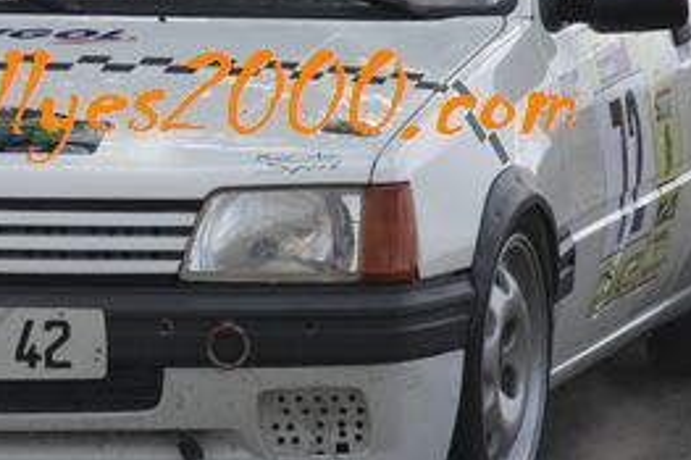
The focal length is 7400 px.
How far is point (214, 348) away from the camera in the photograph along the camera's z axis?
1320 centimetres

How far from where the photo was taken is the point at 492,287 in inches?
549

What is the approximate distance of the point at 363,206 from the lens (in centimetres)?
1334

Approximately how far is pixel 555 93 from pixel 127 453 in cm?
199

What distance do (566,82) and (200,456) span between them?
2096mm

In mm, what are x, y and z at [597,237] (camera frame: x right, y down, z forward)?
(530, 16, 15561)

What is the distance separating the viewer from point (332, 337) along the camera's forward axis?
43.4 feet

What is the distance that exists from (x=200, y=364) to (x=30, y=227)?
15.8 inches

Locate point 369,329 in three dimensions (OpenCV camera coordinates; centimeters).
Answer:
(4, 18, 1325)

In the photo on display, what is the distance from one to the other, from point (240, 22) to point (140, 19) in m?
0.22

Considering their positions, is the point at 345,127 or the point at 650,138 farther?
the point at 650,138

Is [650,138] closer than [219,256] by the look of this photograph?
No

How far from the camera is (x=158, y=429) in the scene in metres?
13.4

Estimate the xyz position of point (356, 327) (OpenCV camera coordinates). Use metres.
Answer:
(0.02, 0.17, 13.24)

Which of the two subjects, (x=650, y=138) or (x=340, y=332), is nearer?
(x=340, y=332)

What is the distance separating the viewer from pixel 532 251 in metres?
14.6

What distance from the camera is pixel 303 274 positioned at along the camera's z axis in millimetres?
13326

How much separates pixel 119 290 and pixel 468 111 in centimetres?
116

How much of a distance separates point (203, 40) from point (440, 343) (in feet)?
4.35

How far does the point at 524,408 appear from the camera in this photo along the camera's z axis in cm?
1470

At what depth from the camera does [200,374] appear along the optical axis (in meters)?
13.2
